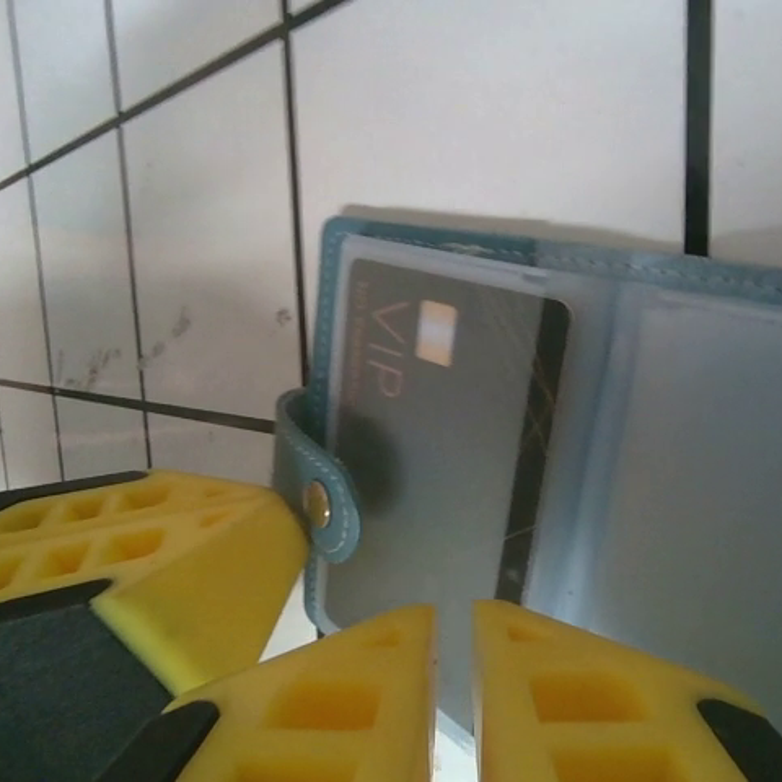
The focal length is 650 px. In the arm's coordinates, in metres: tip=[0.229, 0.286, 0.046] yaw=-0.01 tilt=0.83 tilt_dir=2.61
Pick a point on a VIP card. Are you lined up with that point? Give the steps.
VIP card: pixel (442, 471)
Spot straight below the gripper: (540, 592)
Offset right in the image ≈ -0.022 m
Offset up in the image ≈ 0.018 m
Image right, in the arm's axes = (cos(yaw), sin(yaw)) = (cos(-0.01), sin(-0.01)) = (1.000, -0.010)
Image up, in the arm's axes = (-sin(yaw), cos(yaw)) = (0.010, 1.000)
Move = offset right · image right + offset up · image up = -0.022 · (1.000, -0.010) + 0.018 · (0.010, 1.000) = (-0.022, 0.018) m
New position = tip + move = (0.229, 0.286) + (-0.022, 0.018) = (0.207, 0.304) m
Length of the move = √((-0.022)² + 0.018²) = 0.028 m
Lined up (within 0.02 m)? 0.028 ≥ 0.02, so no
